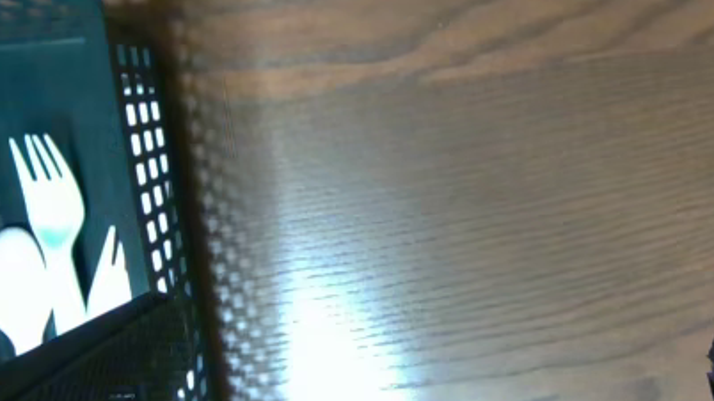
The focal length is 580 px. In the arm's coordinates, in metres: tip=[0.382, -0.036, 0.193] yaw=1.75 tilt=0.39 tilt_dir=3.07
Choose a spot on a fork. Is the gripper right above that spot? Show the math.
Fork: at (52, 197)
Going straight down, the gripper lands at: (406, 180)
Offset right in the picture ≈ -0.170 m
Offset up in the picture ≈ -0.006 m
Picture right, in the arm's axes = (cos(yaw), sin(yaw)) = (cos(1.75), sin(1.75)) = (-0.178, 0.984)
Picture up, in the arm's axes = (-sin(yaw), cos(yaw)) = (-0.984, -0.178)
Move = offset right * picture right + offset up * picture up = -0.170 * (-0.178, 0.984) + (-0.006) * (-0.984, -0.178) = (0.036, -0.166) m
New position = tip + move = (0.382, -0.036) + (0.036, -0.166) = (0.418, -0.202) m
Length of the move = sqrt(0.036^2 + (-0.166)^2) = 0.170 m
Lined up (within 0.02 m)? 0.170 >= 0.02, so no
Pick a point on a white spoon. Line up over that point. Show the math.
White spoon: at (13, 288)
Going straight down, the gripper lands at: (406, 180)
Offset right in the picture ≈ -0.187 m
Offset up in the picture ≈ -0.049 m
Picture right, in the arm's axes = (cos(yaw), sin(yaw)) = (cos(1.75), sin(1.75)) = (-0.178, 0.984)
Picture up, in the arm's axes = (-sin(yaw), cos(yaw)) = (-0.984, -0.178)
Move = offset right * picture right + offset up * picture up = -0.187 * (-0.178, 0.984) + (-0.049) * (-0.984, -0.178) = (0.082, -0.175) m
New position = tip + move = (0.382, -0.036) + (0.082, -0.175) = (0.464, -0.211) m
Length of the move = sqrt(0.082^2 + (-0.175)^2) = 0.193 m
Lined up to begin with (within 0.02 m)? 0.193 >= 0.02, so no
